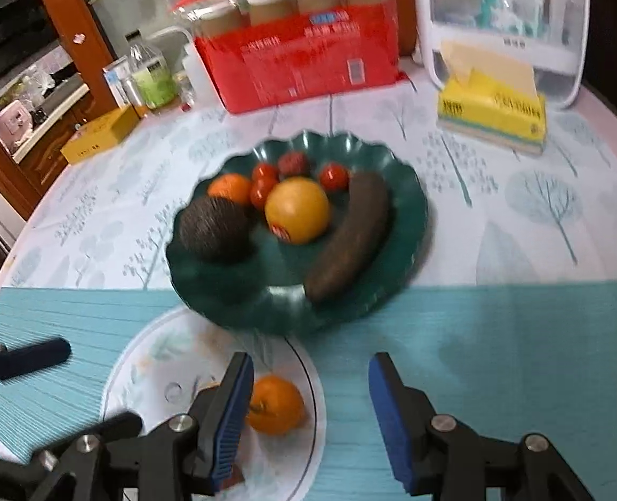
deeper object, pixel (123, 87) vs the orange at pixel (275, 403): pixel (123, 87)
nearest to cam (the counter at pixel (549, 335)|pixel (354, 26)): the counter at pixel (549, 335)
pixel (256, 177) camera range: 33 cm
